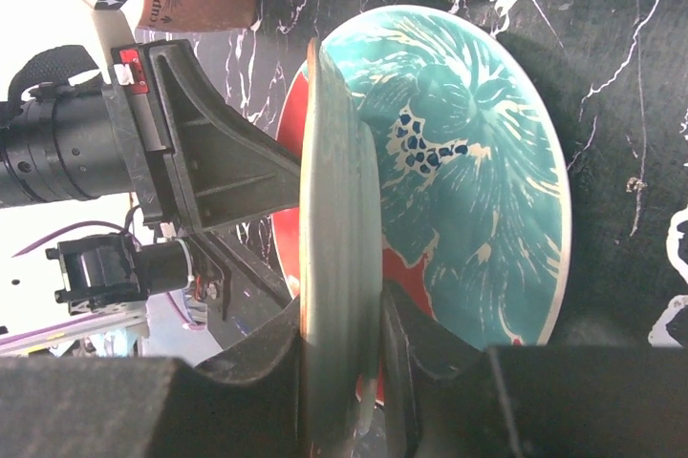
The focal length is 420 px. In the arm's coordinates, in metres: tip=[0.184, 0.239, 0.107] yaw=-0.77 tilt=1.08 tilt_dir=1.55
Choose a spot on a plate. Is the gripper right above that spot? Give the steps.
Plate: at (473, 176)
Spot straight below the gripper: (470, 251)
Gap right in the picture ≈ 0.001 m
Gap up in the picture ≈ 0.036 m
Picture right, in the arm's axes = (cos(yaw), sin(yaw)) = (cos(-0.77), sin(-0.77)) = (0.718, -0.696)
Picture up, in the arm's axes = (-sin(yaw), cos(yaw)) = (0.696, 0.718)
Move = gap right * picture right + gap up * picture up = 0.001 * (0.718, -0.696) + 0.036 * (0.696, 0.718) = (0.026, 0.025) m
Goal = tip + move = (0.184, 0.239) + (0.026, 0.025) = (0.210, 0.264) m
Distance to move = sqrt(0.026^2 + 0.025^2) = 0.036 m
Lined up (within 0.02 m)? 0.036 >= 0.02, so no
